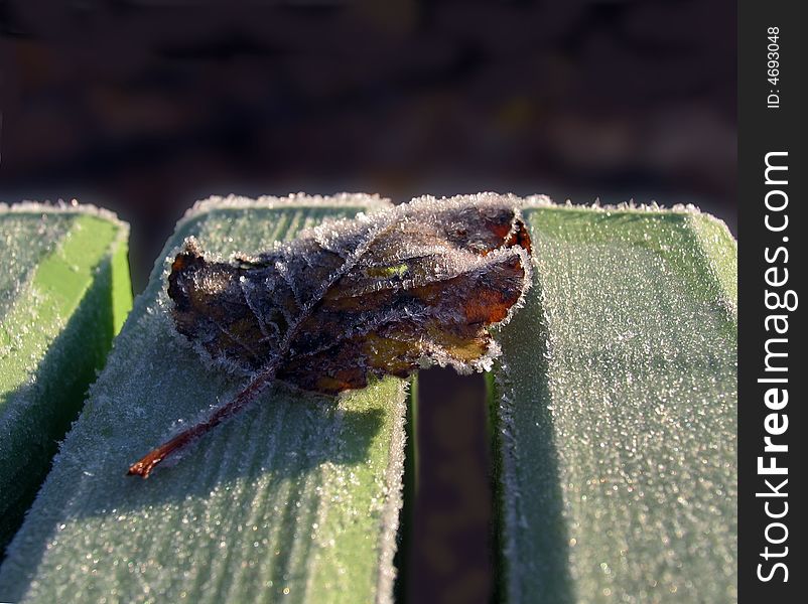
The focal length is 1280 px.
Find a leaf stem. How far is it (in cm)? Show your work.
Location: (204, 425)
Opposite edges: (129, 475), (276, 367)
Size in pixels = √((276 − 129)² + (475 − 367)²) = 182 px
Physical size ≈ 2.8 cm
Distance from the camera = focal length × physical size / size in pixels = 1280 × 2.8 / 182 = 19.7 cm
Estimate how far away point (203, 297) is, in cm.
21.0
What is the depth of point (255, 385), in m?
0.202
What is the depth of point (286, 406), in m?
0.202
